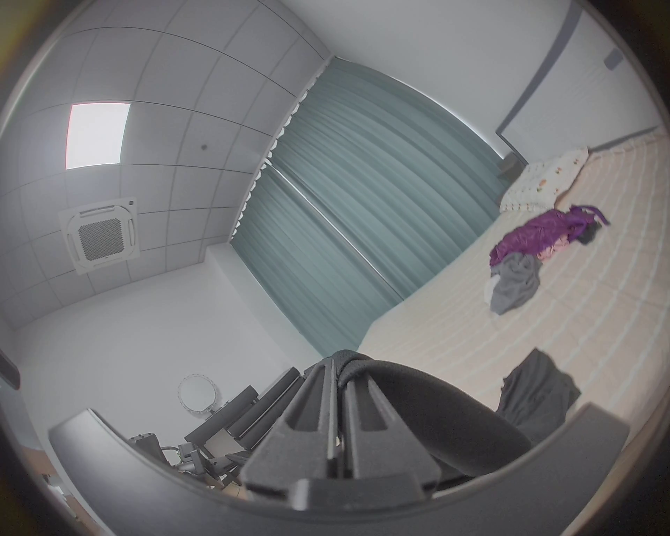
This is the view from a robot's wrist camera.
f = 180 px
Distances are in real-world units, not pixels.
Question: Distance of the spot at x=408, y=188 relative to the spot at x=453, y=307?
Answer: 126.2 cm

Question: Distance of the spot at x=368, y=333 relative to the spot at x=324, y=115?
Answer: 240.9 cm

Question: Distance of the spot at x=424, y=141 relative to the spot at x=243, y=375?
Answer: 347.7 cm

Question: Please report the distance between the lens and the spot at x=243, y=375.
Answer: 210.4 cm

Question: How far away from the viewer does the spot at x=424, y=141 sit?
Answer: 137.5 cm

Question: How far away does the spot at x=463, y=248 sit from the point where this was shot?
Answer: 147.1 cm

